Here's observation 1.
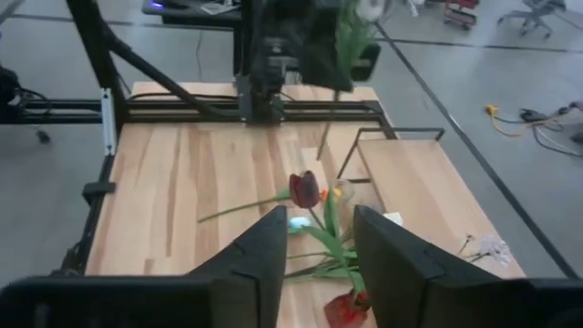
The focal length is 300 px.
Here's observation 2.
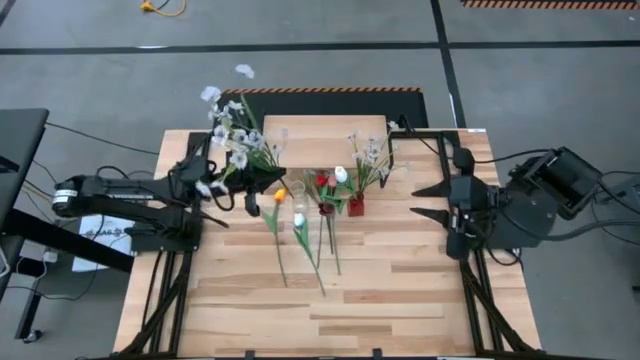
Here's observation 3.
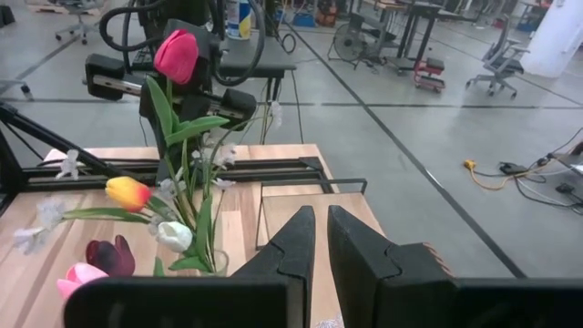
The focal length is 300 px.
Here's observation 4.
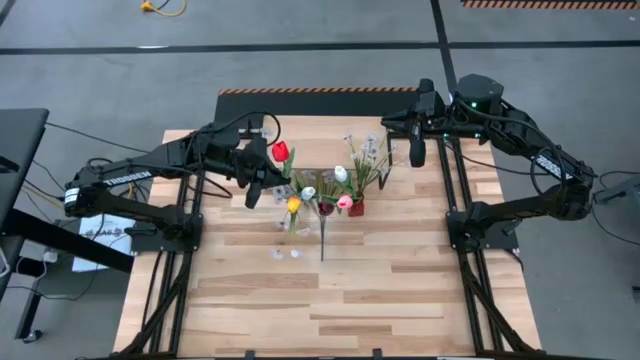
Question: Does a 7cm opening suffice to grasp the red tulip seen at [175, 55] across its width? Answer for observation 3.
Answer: yep

